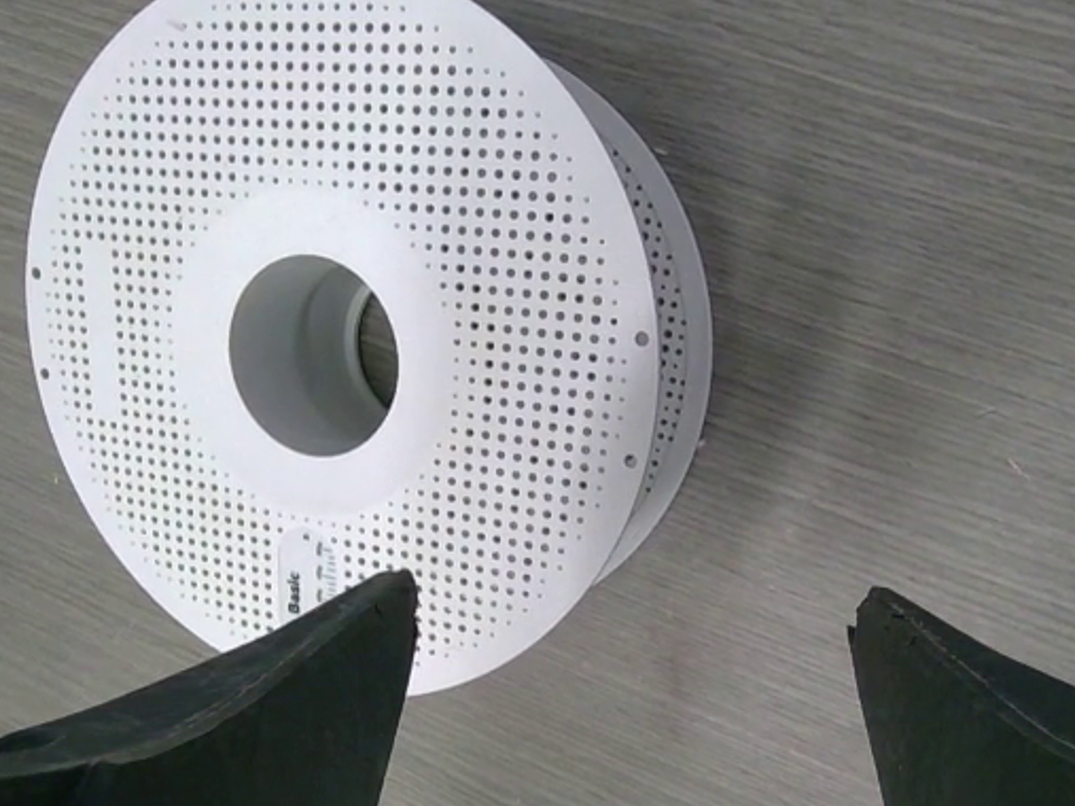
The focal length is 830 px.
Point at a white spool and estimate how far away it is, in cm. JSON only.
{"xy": [268, 160], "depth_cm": 21.6}
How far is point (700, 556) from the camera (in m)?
0.277
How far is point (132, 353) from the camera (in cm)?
24.3
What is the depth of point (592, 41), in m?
0.251
